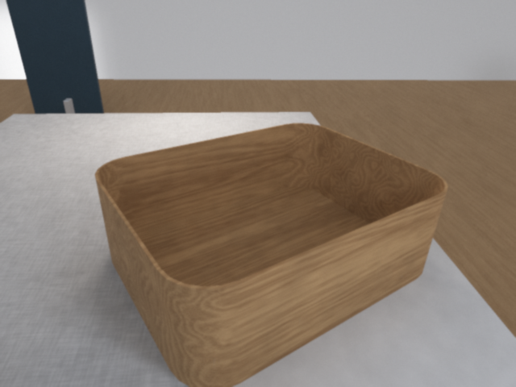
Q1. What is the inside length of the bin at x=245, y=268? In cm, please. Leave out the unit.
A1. 37.0

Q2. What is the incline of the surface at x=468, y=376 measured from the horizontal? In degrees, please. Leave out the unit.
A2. 0

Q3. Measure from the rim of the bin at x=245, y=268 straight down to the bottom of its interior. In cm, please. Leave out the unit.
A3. 12.4

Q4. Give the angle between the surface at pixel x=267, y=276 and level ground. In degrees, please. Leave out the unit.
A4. 89

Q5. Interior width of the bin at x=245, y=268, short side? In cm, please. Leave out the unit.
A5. 29.0

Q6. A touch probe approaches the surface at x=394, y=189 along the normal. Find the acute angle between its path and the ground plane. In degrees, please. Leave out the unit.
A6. 0

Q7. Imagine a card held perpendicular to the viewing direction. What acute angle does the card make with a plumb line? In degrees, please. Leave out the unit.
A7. 29

